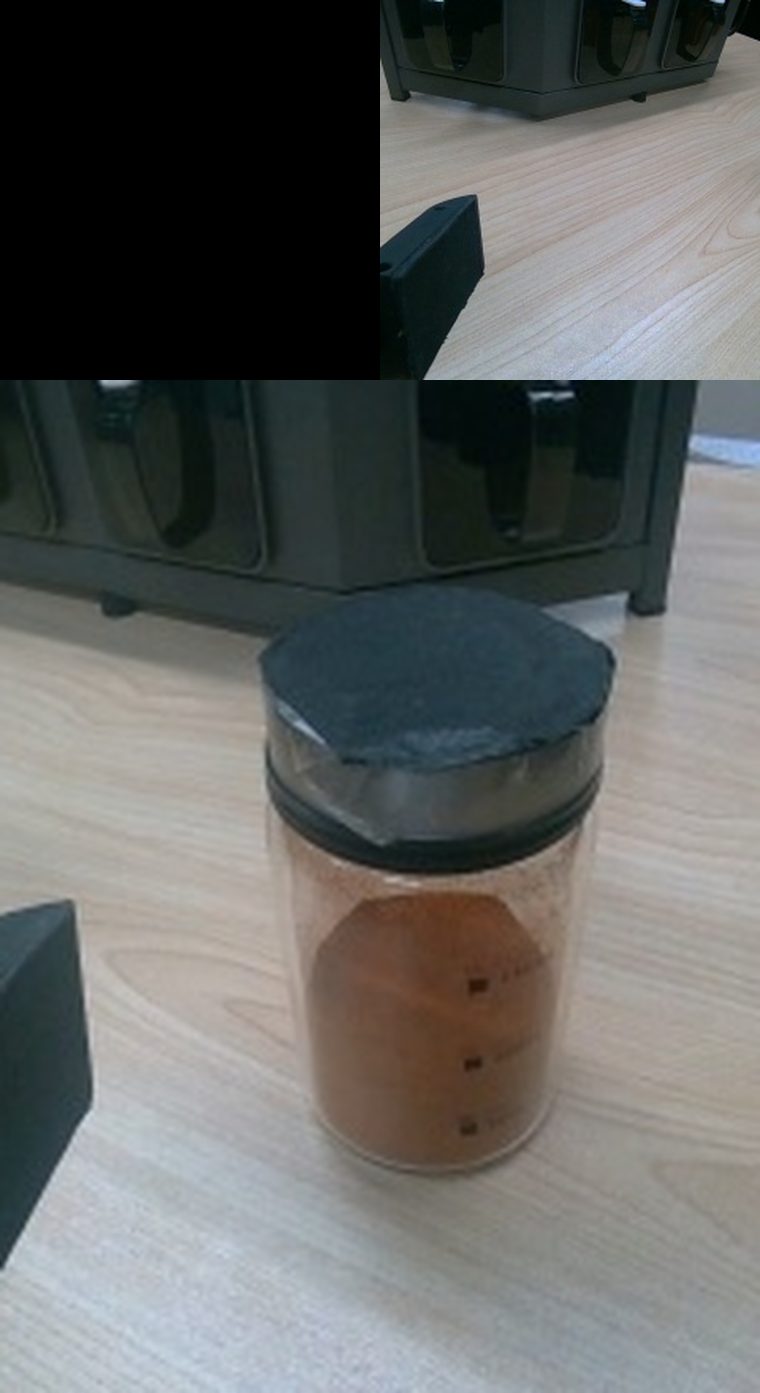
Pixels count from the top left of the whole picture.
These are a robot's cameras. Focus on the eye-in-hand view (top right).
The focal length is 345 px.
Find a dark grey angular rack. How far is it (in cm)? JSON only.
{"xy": [559, 48], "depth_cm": 28.2}
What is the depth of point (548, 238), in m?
0.22
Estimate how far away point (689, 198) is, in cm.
26.6
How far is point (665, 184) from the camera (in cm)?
27.6
